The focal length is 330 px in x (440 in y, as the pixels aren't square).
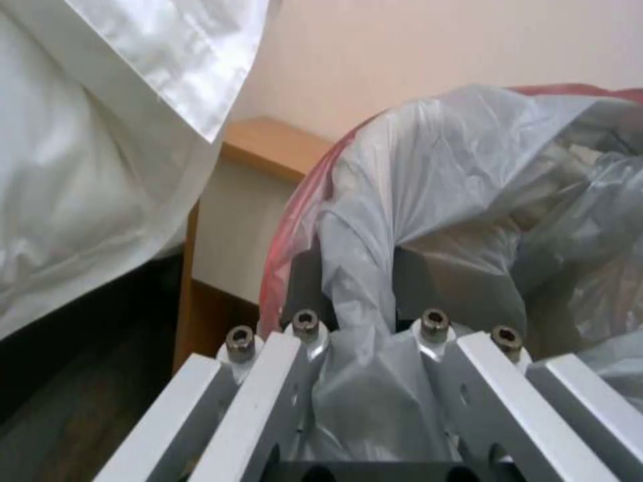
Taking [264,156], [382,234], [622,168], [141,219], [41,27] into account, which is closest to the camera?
[382,234]

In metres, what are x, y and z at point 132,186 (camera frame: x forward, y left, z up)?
(0.295, 0.174, 0.037)

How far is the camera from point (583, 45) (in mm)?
639

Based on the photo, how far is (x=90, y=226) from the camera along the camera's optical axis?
269 mm

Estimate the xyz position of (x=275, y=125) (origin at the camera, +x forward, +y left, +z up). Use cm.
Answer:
(66.1, 9.6, 17.4)

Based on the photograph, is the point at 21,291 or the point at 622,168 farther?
the point at 21,291

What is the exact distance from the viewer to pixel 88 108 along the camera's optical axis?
255 mm

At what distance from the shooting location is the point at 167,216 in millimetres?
327

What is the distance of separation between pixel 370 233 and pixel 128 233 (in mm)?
283

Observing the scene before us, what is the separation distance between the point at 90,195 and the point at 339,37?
0.56 m

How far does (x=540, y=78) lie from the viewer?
0.66 m

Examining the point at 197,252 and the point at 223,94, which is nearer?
the point at 223,94

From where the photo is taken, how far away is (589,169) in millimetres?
136

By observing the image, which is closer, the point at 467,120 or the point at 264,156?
the point at 467,120

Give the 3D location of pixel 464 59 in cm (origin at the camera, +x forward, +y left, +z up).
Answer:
(66.5, -28.9, 27.7)

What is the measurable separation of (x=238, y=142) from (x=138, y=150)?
158 mm

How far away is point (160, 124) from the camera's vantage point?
281 mm

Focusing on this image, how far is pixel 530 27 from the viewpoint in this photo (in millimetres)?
642

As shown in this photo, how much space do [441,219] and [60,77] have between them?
0.921 ft

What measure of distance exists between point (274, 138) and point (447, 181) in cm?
44.7

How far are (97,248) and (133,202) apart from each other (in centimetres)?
4.2

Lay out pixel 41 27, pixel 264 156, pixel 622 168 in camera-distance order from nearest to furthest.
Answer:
pixel 622 168
pixel 41 27
pixel 264 156

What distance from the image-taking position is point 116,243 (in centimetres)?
30.1
